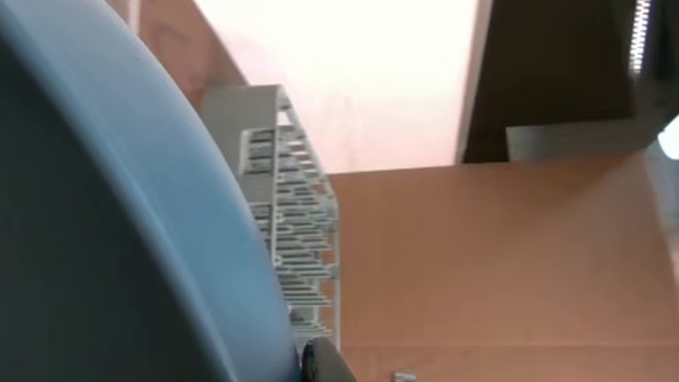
Query: How far back from the lens is the point at (520,198)?
Result: 4.0 feet
Query: How long would a straight line from the point at (544,156) to the point at (504,283) be?
Result: 1.1 feet
Query: Report the depth value at the point at (463,217).
Result: 4.0 feet
Query: Estimate the distance that separates the point at (466,333) and the point at (520,198).
Result: 1.1 feet
Query: How much distance lies between the point at (591,90) and the point at (463,217), point to point?
Result: 1.4 feet
